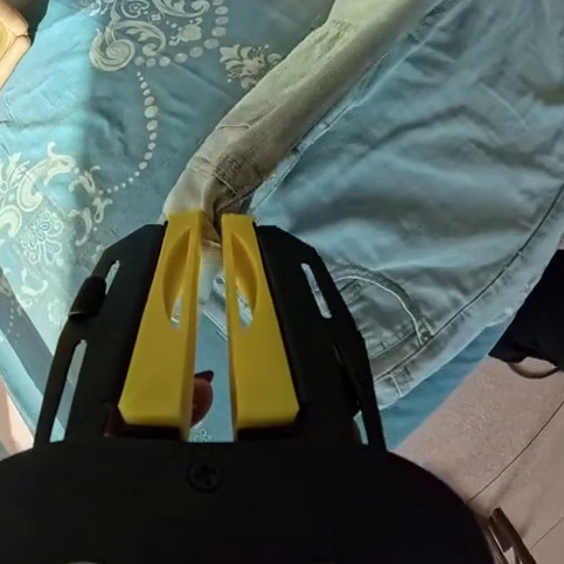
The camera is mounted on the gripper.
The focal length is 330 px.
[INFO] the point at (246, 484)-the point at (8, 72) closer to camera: the point at (246, 484)
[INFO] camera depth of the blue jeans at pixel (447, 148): 15.4 inches
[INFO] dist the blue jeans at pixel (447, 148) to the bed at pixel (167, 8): 20.2 inches
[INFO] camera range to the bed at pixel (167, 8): 16.5 inches
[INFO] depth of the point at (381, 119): 15.4 inches
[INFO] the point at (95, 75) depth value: 16.9 inches
